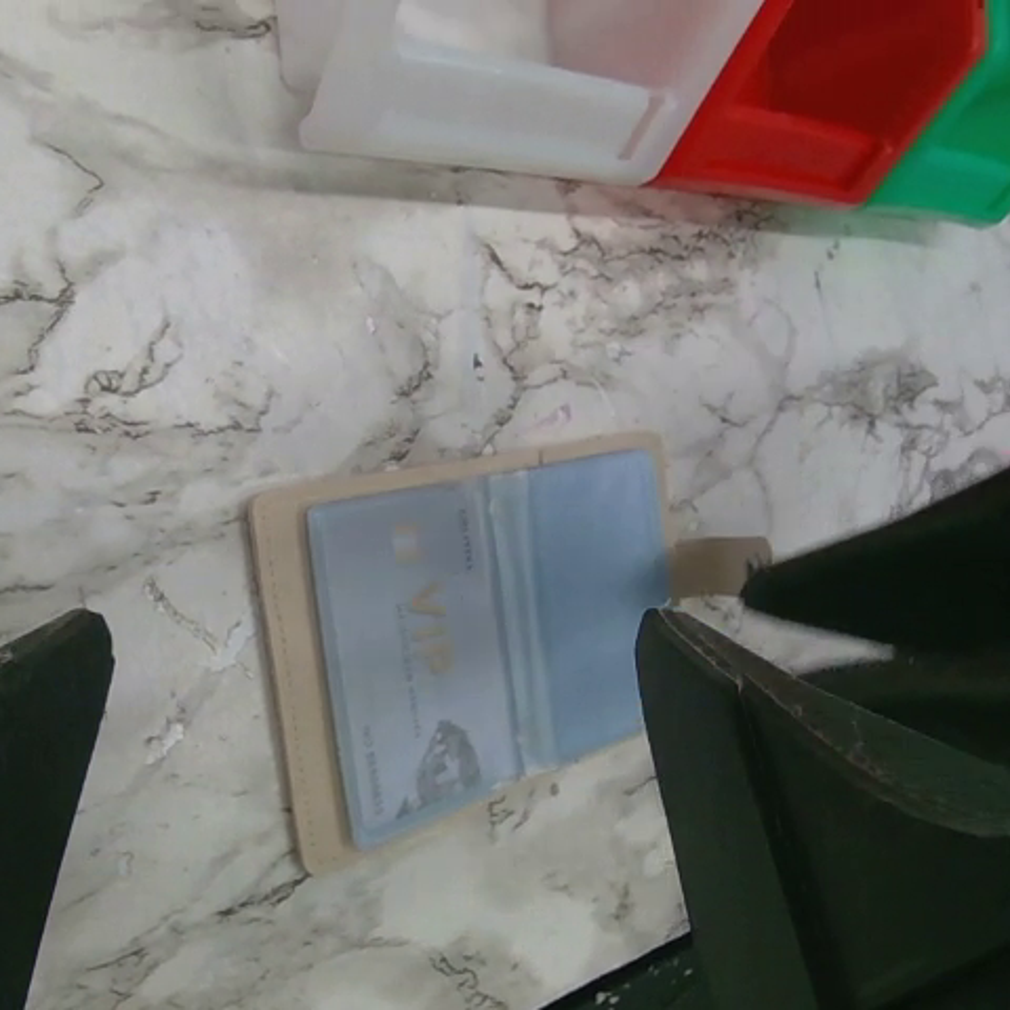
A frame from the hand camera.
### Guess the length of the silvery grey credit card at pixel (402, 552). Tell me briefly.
About 0.094 m, I think.

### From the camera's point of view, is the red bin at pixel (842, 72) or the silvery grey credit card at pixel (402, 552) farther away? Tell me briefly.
My answer is the red bin.

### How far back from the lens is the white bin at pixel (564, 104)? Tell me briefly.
Close to 0.243 m.

